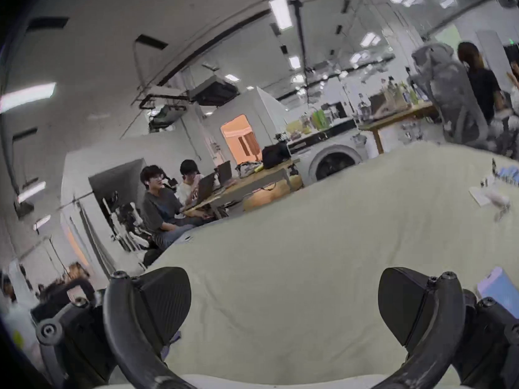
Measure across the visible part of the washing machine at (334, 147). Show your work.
Physical size: about 61.8 cm
Edges: (295, 165), (365, 134)
Size in pixels = sqrt((365 - 295)^2 + (165 - 134)^2) = 77 px
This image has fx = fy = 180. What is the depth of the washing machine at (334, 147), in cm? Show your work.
Depth = focal length * physical size / size in pixels = 180 * 61.8 / 77 = 144.5 cm
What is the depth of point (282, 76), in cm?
734.4
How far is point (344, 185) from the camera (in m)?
0.871
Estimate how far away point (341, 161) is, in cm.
139.3
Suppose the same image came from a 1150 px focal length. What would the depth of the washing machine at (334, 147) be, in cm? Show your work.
Depth = focal length * physical size / size in pixels = 1150 * 61.8 / 77 = 923.0 cm
